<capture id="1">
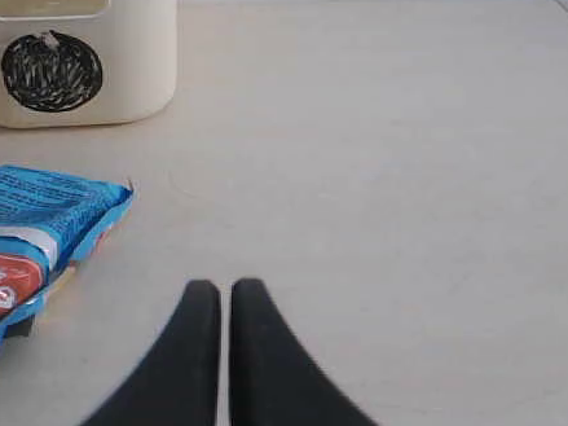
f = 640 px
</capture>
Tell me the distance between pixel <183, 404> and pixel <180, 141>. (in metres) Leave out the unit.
0.389
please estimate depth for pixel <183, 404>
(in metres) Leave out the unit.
0.077
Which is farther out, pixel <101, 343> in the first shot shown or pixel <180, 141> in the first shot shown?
pixel <180, 141> in the first shot shown
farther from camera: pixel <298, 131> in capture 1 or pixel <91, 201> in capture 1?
pixel <298, 131> in capture 1
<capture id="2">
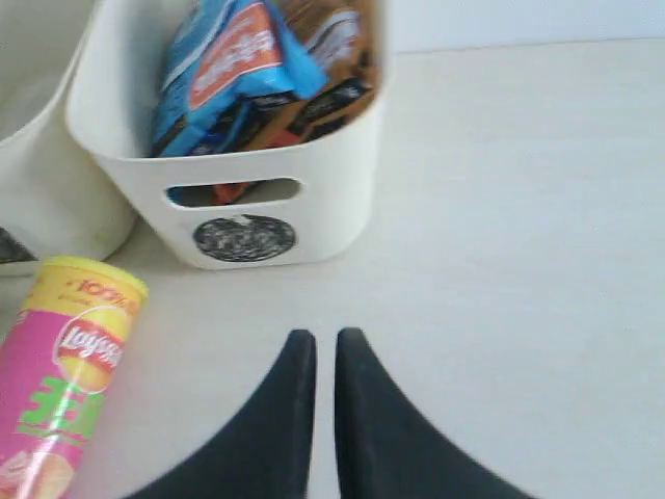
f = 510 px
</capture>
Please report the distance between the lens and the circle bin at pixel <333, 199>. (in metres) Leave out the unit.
0.311
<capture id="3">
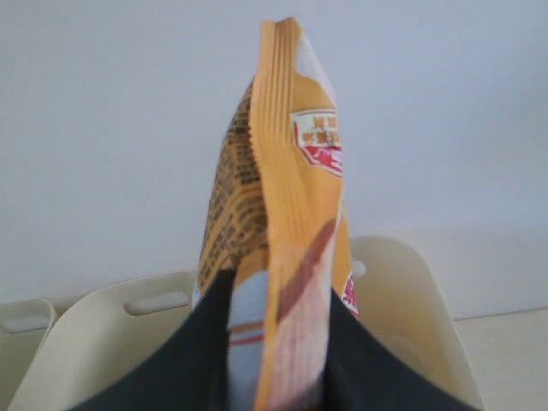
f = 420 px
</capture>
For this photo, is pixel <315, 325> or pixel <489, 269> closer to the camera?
pixel <315, 325>
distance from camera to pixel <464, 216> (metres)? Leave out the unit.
0.356
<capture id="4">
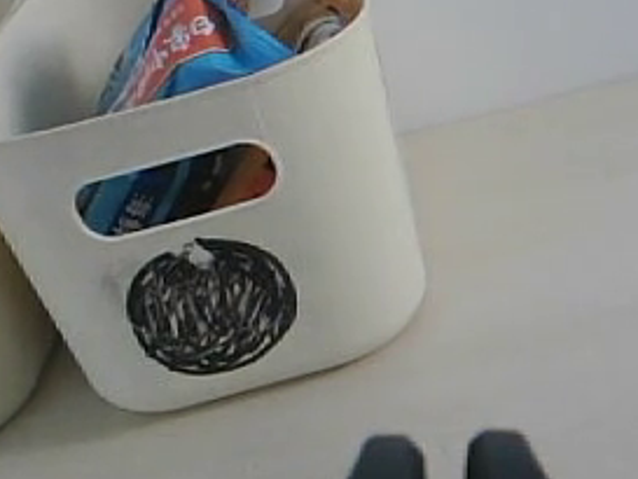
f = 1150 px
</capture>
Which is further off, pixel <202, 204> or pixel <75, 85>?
pixel <75, 85>
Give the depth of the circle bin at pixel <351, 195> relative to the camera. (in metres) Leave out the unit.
0.461
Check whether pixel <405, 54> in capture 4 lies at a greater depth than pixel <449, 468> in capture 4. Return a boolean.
True
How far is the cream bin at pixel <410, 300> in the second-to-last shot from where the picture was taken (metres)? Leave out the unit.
0.375
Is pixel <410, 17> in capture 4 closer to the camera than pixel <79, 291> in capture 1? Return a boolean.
False
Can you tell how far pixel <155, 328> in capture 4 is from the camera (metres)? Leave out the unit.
0.479
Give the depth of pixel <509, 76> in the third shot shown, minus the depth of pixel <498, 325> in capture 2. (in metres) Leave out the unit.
-0.068
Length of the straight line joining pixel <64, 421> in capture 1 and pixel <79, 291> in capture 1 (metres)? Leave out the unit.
0.075
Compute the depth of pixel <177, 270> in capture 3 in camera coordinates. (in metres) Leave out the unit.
0.437
